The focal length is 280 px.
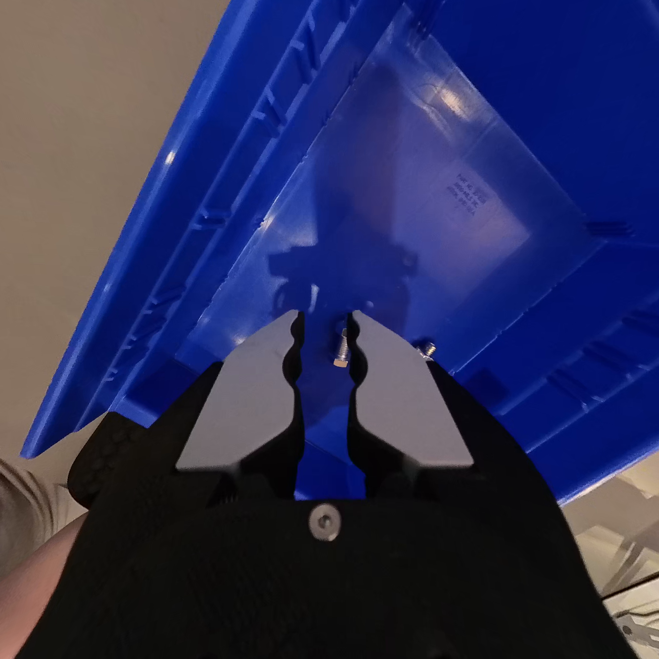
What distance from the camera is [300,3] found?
0.079 metres

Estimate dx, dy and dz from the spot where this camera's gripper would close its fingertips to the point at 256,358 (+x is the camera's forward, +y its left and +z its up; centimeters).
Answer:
(-4.8, 2.4, -1.6)

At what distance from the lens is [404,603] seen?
4.1 cm

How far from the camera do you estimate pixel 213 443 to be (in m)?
0.068

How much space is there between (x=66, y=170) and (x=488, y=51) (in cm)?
24.3

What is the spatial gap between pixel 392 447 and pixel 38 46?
26.2 centimetres

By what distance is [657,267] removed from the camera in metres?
0.148

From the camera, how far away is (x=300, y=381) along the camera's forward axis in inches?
8.94

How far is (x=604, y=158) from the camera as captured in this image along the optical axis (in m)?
0.132

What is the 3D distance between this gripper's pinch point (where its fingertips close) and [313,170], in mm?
92

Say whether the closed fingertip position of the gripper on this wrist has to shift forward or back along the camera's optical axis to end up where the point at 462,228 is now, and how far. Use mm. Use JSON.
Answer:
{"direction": "forward", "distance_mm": 33}

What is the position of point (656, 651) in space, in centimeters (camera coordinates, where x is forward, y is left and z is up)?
(44.7, -52.8, -52.1)

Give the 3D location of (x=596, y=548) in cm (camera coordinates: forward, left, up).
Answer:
(35.3, -34.2, -28.0)

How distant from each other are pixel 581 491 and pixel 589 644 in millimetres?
122

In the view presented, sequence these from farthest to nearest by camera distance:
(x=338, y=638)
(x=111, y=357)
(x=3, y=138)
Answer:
(x=3, y=138) → (x=111, y=357) → (x=338, y=638)

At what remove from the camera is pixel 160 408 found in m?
0.188

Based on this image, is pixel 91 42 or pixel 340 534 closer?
pixel 340 534

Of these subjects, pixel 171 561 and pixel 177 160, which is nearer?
pixel 171 561

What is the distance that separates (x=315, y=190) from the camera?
0.171 m

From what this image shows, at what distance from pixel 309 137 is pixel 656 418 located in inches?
8.32

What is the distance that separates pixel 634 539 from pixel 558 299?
15.65 inches

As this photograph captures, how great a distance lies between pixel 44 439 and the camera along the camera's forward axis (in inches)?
4.99

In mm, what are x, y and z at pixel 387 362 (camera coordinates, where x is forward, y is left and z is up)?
(95, -20, -11)

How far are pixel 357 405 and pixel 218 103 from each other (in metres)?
0.094

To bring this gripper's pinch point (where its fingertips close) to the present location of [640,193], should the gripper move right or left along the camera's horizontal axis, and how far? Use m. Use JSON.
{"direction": "right", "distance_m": 0.153}

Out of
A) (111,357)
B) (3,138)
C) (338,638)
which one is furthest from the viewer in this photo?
(3,138)

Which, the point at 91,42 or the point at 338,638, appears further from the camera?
the point at 91,42
